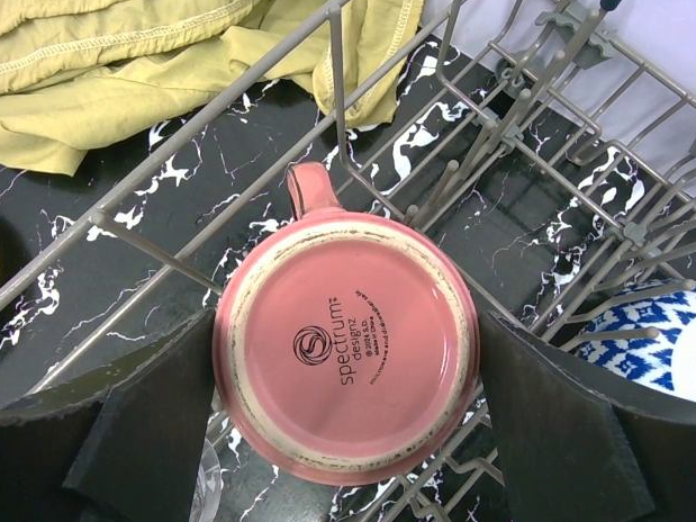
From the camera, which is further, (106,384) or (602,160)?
(602,160)

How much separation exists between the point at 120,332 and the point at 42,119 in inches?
5.94

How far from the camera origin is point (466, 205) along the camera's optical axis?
0.313 meters

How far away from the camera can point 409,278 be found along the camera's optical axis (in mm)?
141

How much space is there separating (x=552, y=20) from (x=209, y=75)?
23.1 centimetres

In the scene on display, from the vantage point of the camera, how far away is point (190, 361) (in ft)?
0.375

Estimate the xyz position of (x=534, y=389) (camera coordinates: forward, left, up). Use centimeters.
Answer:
(9.8, -4.2, -2.9)

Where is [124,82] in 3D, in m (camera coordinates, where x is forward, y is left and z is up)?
(0.312, 0.159, 0.127)

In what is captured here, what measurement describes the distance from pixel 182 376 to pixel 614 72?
284 millimetres

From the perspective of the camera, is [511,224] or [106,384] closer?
[106,384]

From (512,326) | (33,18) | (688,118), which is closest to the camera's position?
(512,326)

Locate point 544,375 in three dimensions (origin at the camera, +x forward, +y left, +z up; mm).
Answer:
(93, -42, -24)

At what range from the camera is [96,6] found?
30.2 centimetres

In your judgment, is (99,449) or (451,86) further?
(451,86)

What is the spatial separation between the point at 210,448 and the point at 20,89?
0.284m

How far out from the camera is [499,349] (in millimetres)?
122

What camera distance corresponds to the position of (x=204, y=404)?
0.125 metres

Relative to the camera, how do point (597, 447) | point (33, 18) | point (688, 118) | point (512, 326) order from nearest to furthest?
point (597, 447) < point (512, 326) < point (688, 118) < point (33, 18)

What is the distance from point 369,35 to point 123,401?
0.301 metres

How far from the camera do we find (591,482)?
7.4 centimetres

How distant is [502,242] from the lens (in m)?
0.306

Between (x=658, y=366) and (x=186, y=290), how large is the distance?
278mm

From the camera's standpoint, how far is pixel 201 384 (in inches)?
4.84
